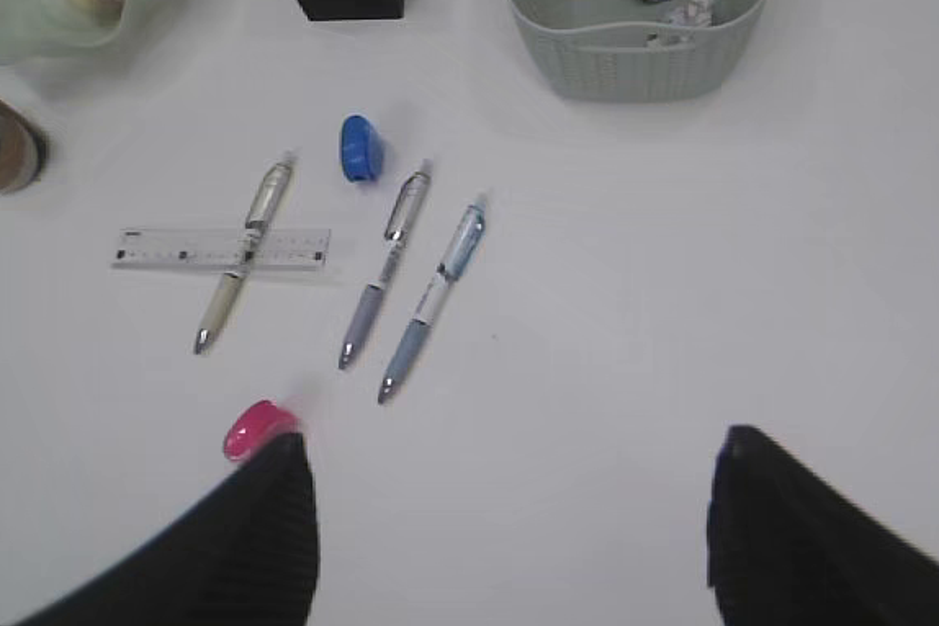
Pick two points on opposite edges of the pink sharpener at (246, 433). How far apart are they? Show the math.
True size ≈ 4.1 cm
Edge pixels: (223, 447), (287, 411)
Size in the image = √((287 − 223)² + (447 − 411)²) = 73 px
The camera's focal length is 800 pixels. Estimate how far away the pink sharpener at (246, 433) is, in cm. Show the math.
Distance from the camera = focal length × true size ÷ size in the image = 800 × 4.1 ÷ 73 = 44.9 cm
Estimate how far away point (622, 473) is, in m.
0.46
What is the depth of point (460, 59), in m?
0.57
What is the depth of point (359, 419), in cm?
49.2
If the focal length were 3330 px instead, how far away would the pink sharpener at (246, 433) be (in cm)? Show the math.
Distance from the camera = focal length × true size ÷ size in the image = 3330 × 4.1 ÷ 73 = 187.0 cm
